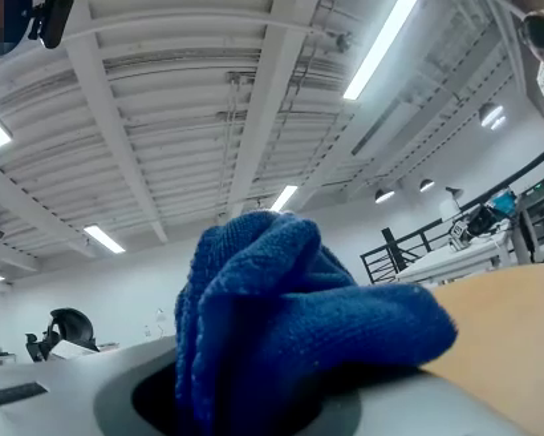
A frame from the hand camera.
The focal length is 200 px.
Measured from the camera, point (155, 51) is 116 cm away.
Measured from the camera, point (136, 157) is 199 cm away.
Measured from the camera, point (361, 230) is 468 cm away.
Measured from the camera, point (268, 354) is 6 cm away.
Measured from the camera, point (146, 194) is 242 cm away.
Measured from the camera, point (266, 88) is 172 cm away.
